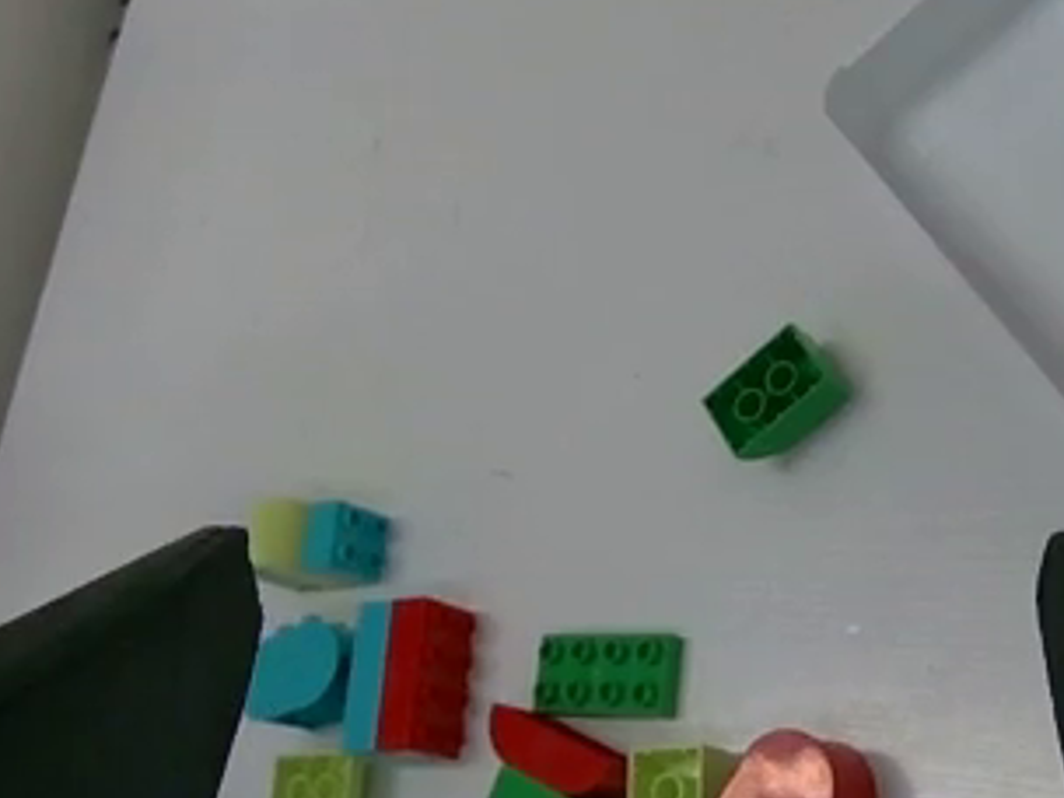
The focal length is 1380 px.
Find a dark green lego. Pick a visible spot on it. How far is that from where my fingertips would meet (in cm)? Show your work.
Where the fingertips would meet: pixel (641, 566), depth ≈ 14.9 cm
Dark green lego: pixel (771, 407), depth ≈ 52.2 cm
Ahead = object depth - fingertip depth = 52.2 - 14.9 = 37.3 cm
Right of the fingertips ≈ 3.4 cm
Down from the fingertips ≈ -1.2 cm
Total distance = √(ahead² + right² + down²) = √(37.3² + 3.4² + (-1.2)²) = 37.5 cm
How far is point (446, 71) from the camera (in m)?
0.730
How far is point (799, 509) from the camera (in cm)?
52.0
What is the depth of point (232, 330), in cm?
75.7
